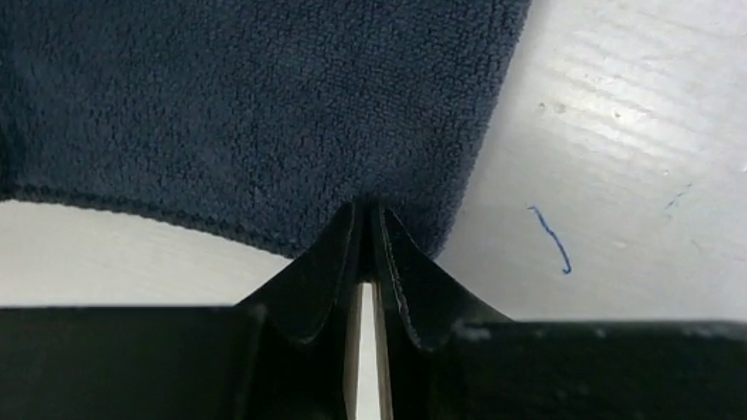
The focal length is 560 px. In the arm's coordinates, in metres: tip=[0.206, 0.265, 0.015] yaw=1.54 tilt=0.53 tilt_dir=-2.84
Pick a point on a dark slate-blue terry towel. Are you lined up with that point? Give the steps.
Dark slate-blue terry towel: pixel (235, 17)
Going straight down, the gripper lands at: (367, 211)
Error right in the image ≈ -0.032 m
Error up in the image ≈ 0.052 m
Image right, in the arm's axes = (cos(yaw), sin(yaw)) = (cos(1.54), sin(1.54)) = (0.031, 1.000)
Image up, in the arm's axes = (-sin(yaw), cos(yaw)) = (-1.000, 0.031)
Move = error right × image right + error up × image up = -0.032 × (0.031, 1.000) + 0.052 × (-1.000, 0.031) = (-0.053, -0.030) m
Goal = tip + move = (0.206, 0.265) + (-0.053, -0.030) = (0.153, 0.235) m
Distance to move = √((-0.053)² + (-0.030)²) = 0.061 m
Lined up (within 0.02 m)? 0.061 ≥ 0.02, so no
